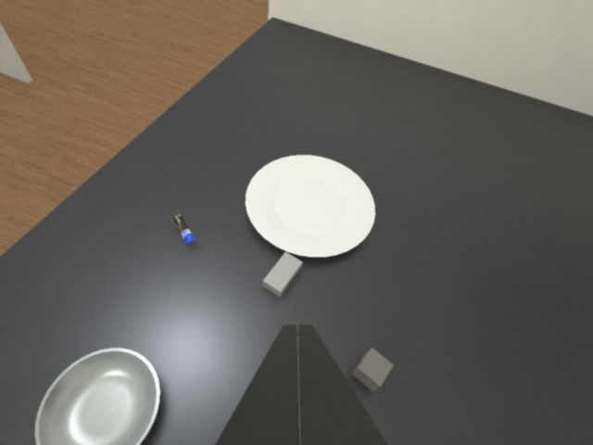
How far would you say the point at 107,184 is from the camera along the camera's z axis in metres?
0.509

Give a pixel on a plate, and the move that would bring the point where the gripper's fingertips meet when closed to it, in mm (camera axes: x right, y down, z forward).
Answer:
[309,206], offset (20, -80, 361)

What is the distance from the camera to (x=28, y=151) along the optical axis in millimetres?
1723

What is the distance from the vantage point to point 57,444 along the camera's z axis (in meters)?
0.312

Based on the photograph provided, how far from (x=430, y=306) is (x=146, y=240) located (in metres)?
0.392

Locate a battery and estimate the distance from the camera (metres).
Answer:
(184, 230), 0.459 metres

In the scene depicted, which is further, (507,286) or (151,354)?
(507,286)

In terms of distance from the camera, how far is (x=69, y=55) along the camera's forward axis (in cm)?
224.8

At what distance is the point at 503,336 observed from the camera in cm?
43.3

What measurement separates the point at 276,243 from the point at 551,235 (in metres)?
0.447

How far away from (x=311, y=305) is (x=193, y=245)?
180mm

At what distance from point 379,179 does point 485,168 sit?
0.215m

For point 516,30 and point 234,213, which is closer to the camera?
point 234,213

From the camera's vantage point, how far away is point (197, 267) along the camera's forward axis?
17.52 inches

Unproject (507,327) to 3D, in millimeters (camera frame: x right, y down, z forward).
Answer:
(276, 138, 441)

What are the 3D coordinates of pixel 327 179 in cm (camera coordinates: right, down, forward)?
(5.1, -7.1, 55.5)

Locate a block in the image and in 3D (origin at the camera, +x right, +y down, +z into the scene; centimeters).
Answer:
(282, 273), at (-1.9, 6.6, 43.4)

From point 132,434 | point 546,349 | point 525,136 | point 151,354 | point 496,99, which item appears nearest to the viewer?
point 132,434

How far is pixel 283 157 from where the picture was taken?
0.584 m

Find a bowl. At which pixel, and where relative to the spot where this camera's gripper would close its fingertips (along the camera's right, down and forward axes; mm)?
[100, 401], offset (-200, 127, 183)

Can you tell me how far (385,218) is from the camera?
52.8 cm
